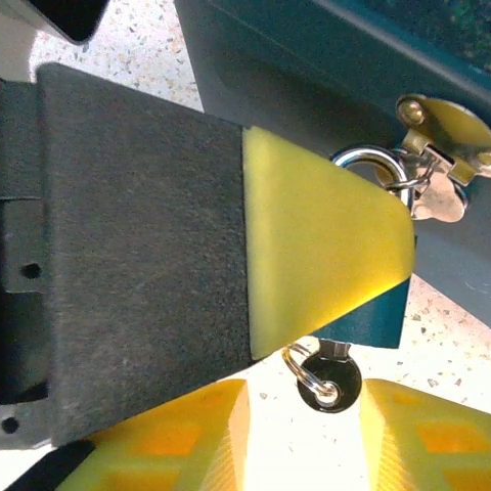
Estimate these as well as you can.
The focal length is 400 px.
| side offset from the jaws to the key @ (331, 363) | right: 0.6 centimetres |
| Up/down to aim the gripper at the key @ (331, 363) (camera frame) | up |
